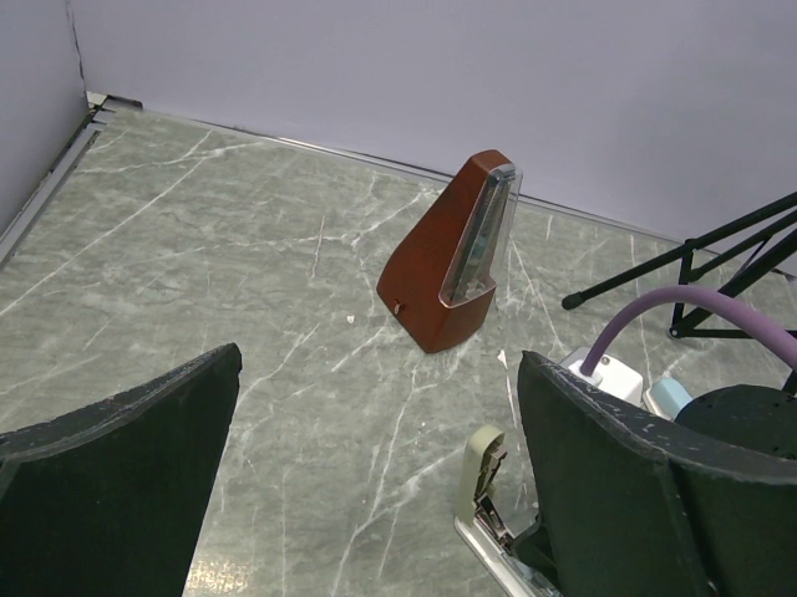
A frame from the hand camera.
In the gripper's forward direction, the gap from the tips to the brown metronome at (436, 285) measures 23.7 centimetres.
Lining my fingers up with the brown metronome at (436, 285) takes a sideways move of 4.2 centimetres right.
